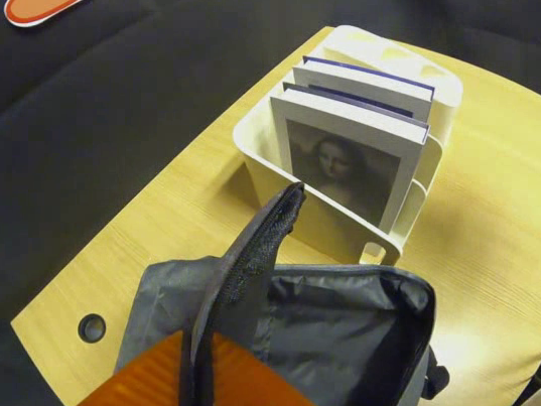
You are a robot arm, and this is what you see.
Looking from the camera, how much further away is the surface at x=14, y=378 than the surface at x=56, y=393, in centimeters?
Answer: 5.5 cm.
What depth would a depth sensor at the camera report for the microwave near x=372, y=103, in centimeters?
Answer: Can't see any microwave.
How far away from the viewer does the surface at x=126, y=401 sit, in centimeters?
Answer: 7.4 cm.
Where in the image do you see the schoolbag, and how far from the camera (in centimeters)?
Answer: x=341, y=328, 37.5 cm
